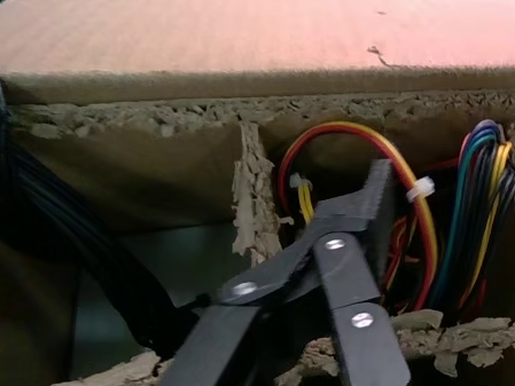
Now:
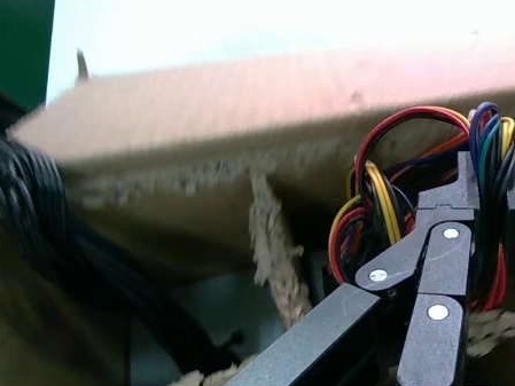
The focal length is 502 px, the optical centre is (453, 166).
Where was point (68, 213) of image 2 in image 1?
[9, 141]
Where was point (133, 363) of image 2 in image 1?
[80, 316]
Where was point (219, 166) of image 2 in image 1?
[205, 109]
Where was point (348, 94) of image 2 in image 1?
[366, 44]
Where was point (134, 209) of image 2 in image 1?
[95, 143]
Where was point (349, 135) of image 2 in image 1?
[363, 94]
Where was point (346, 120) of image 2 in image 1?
[362, 76]
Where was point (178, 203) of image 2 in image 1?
[150, 144]
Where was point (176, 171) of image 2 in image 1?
[151, 107]
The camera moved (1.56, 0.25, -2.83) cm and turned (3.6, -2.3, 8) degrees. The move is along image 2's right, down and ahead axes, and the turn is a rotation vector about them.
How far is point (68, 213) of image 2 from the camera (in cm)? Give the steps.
Match in image 1: (9, 141)
Lens distortion: too large to triangulate
Depth: about 16.9 cm
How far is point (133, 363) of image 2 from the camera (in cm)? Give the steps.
Match in image 1: (80, 316)
Lens distortion: too large to triangulate
Depth: about 24.8 cm
